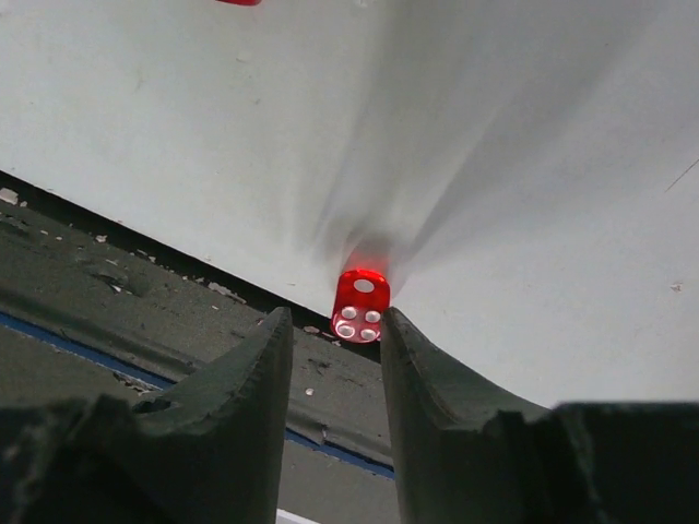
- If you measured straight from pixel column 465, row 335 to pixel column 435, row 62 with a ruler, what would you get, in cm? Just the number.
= 9.4
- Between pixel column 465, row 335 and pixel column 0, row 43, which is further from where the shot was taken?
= pixel column 465, row 335
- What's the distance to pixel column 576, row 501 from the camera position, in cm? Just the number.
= 3.6
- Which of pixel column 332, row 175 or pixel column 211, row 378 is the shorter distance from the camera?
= pixel column 211, row 378
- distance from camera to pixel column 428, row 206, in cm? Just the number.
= 14.3
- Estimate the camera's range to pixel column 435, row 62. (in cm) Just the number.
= 12.1
